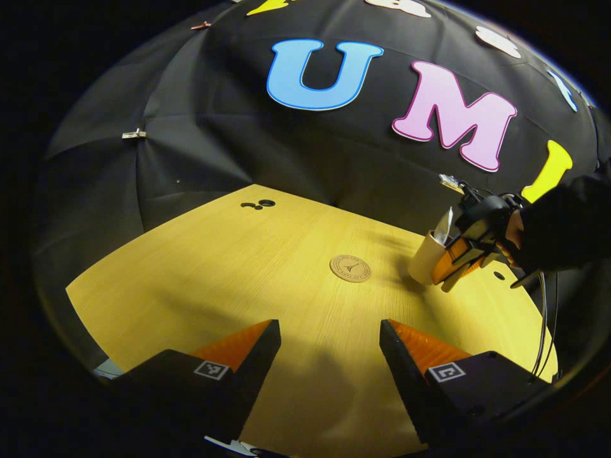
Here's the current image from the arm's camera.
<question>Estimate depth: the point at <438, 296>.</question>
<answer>The distance between the camera and the point at <438, 296> comes out to 35.5 cm.</answer>
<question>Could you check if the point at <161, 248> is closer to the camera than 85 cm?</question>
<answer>Yes</answer>
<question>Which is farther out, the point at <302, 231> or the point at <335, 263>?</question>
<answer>Between the point at <302, 231> and the point at <335, 263>, the object deeper in the scene is the point at <302, 231>.</answer>
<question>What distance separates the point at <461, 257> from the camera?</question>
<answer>The picture puts the point at <461, 257> at a depth of 26.2 cm.</answer>
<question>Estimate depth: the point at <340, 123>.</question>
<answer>The point at <340, 123> appears at a camera distance of 50.4 cm.</answer>
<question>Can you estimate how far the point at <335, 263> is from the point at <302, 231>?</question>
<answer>Measured point to point, the point at <302, 231> and the point at <335, 263> are 14.3 cm apart.</answer>
